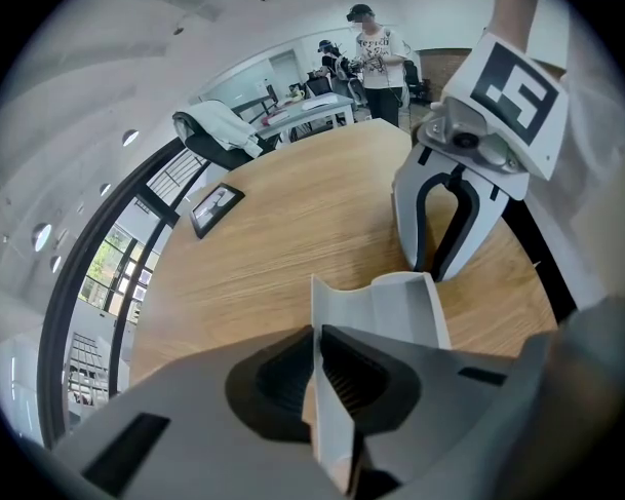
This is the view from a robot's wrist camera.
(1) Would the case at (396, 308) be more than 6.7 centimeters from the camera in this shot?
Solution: yes
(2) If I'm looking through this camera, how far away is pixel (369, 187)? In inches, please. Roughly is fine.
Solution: roughly 9 inches
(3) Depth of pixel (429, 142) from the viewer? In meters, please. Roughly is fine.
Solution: roughly 0.09 meters
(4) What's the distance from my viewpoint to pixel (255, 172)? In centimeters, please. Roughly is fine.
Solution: roughly 42 centimeters
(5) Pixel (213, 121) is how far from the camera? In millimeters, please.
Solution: roughly 507 millimeters
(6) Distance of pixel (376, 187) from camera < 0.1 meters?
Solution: no
